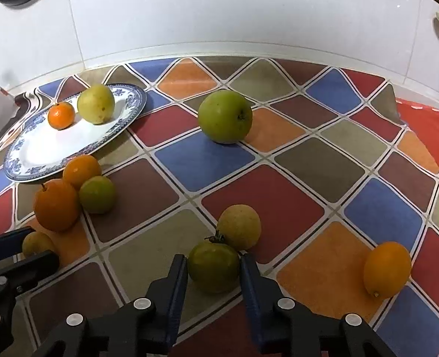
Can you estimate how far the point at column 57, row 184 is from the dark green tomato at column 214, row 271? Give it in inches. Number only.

5.1

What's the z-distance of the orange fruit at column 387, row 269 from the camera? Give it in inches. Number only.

3.8

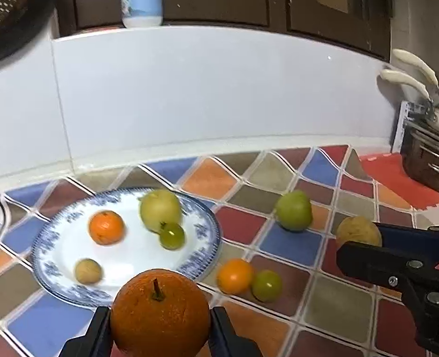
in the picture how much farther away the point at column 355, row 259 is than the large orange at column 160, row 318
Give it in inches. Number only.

1.9

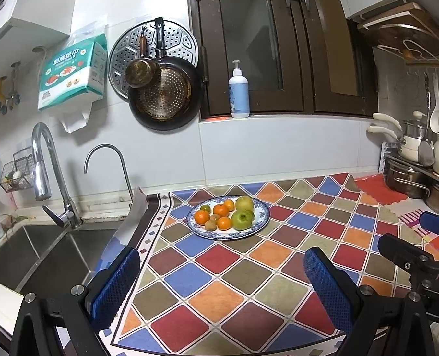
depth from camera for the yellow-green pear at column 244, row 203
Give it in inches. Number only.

20.0

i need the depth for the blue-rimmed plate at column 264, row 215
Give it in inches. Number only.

19.6

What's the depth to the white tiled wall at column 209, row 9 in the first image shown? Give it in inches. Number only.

10.7

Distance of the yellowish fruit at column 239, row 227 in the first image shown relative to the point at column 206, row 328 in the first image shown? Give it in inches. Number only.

2.3

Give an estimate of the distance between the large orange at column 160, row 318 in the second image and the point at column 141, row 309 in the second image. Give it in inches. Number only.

0.3

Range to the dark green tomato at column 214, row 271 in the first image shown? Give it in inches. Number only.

4.3

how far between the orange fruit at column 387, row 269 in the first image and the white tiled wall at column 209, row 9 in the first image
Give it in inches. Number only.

14.3

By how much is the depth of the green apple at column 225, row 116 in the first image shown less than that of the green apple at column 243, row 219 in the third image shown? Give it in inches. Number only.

10.1

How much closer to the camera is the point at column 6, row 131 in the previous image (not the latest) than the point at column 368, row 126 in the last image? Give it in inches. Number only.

10.7

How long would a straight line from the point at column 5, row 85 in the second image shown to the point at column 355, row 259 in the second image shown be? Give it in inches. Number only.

17.0

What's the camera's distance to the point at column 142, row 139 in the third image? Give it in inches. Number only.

23.2

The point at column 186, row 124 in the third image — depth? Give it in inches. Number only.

23.0

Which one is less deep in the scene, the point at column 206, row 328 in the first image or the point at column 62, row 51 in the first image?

point at column 206, row 328 in the first image

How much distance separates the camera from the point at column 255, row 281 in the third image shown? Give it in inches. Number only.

12.2

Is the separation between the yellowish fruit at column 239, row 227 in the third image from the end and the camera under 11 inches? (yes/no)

Yes

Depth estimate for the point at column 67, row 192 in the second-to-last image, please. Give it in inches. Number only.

14.5

